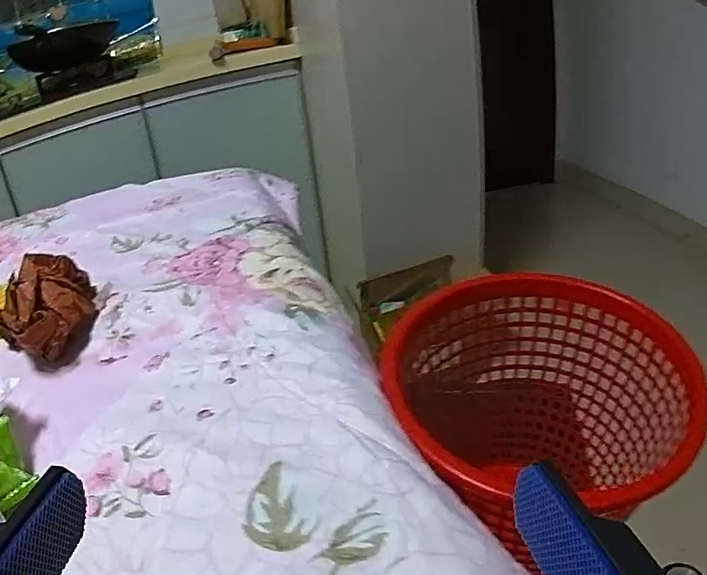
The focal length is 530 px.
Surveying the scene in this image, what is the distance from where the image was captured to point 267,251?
415 millimetres

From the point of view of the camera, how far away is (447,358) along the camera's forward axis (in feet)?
1.247

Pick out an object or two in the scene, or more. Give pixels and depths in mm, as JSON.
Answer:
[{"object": "red basket", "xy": [549, 396], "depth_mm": 407}]

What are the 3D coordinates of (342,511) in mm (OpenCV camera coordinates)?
(-3, 90, 203)

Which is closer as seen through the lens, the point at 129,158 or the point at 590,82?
the point at 129,158

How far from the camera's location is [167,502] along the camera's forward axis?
0.209 meters

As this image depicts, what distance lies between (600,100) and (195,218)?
2.116 metres

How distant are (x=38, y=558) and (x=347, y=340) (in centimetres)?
25.3

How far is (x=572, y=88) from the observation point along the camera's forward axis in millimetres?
2167

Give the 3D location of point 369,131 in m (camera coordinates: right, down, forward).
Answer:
(0.036, -0.320, 1.063)

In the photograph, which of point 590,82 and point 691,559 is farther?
point 590,82

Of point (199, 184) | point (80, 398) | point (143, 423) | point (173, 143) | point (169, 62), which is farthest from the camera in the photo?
point (169, 62)

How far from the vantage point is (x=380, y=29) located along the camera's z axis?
3.188ft

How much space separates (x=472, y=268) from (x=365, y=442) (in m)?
1.118

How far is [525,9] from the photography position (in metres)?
2.003

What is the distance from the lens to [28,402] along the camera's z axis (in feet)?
0.917

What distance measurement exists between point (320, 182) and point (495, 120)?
3.926 feet

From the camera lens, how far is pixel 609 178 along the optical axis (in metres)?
2.162
